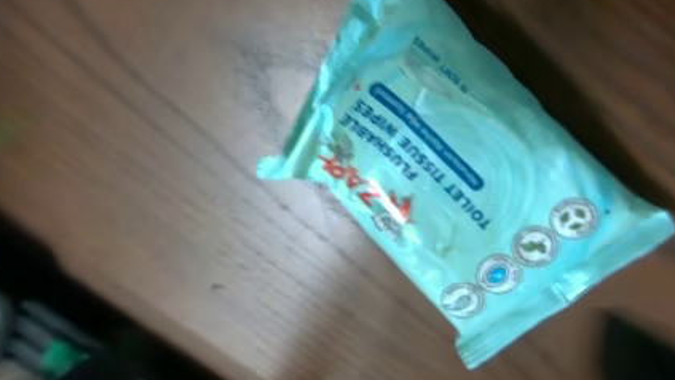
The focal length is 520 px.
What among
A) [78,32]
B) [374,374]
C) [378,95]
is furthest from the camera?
[374,374]

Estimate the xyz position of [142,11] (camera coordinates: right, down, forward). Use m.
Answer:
(-0.076, -0.069, 0.201)

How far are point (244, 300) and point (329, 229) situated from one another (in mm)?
63

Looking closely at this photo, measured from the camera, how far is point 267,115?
0.204 metres

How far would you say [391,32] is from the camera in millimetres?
150

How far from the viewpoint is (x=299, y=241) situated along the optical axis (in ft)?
0.739

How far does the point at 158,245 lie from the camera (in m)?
0.251

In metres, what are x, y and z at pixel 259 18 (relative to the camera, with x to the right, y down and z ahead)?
(-0.028, -0.063, 0.188)

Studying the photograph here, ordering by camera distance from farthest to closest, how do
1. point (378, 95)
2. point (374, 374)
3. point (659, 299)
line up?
point (374, 374) → point (659, 299) → point (378, 95)

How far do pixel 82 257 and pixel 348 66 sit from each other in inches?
7.51

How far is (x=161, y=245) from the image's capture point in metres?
0.251

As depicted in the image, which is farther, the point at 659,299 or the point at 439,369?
the point at 439,369

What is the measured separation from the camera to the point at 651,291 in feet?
0.611

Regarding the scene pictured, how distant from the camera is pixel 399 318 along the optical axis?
0.745 feet

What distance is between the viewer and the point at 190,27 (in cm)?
19.8

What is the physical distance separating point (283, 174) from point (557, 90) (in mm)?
95

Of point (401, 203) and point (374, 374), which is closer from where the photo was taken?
point (401, 203)

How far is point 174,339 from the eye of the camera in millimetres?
277

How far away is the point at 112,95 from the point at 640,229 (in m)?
0.209

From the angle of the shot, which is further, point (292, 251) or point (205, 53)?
point (292, 251)

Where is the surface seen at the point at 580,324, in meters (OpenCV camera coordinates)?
(0.095, 0.053, 0.201)

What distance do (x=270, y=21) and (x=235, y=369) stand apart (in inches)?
7.03

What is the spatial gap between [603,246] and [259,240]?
138mm
